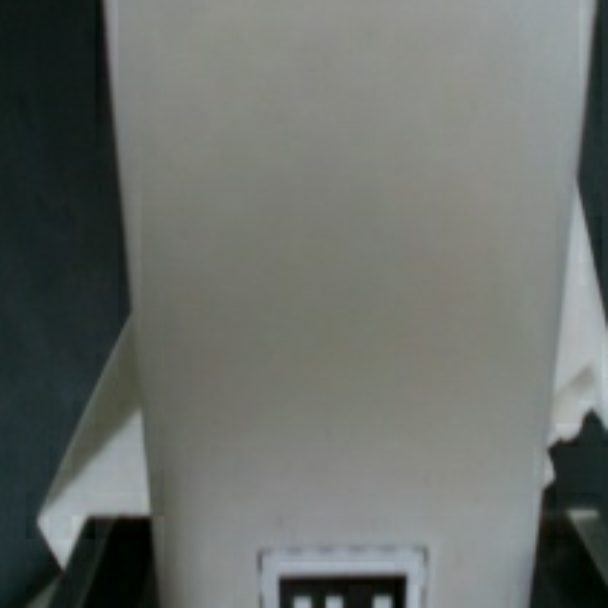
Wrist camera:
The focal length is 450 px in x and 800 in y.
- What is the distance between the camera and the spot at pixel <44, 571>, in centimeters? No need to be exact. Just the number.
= 26
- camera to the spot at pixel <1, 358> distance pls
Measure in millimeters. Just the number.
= 240
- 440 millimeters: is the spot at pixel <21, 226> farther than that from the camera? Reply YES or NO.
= NO
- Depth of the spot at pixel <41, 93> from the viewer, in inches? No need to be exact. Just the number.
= 8
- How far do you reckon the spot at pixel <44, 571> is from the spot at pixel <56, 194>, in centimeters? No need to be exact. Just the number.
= 13
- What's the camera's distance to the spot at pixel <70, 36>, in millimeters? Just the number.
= 210
